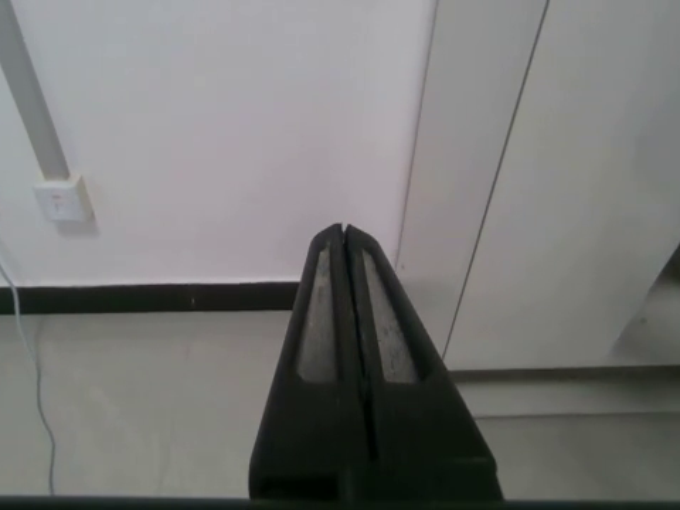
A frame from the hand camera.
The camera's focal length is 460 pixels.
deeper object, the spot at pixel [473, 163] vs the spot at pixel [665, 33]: the spot at pixel [473, 163]
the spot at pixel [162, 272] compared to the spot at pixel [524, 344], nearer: the spot at pixel [524, 344]
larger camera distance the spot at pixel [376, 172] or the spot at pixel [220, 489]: the spot at pixel [376, 172]
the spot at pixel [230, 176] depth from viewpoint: 52.3 centimetres
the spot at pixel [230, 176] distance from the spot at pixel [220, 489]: 34.4 centimetres
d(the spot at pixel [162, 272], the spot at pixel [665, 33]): 54.8 centimetres
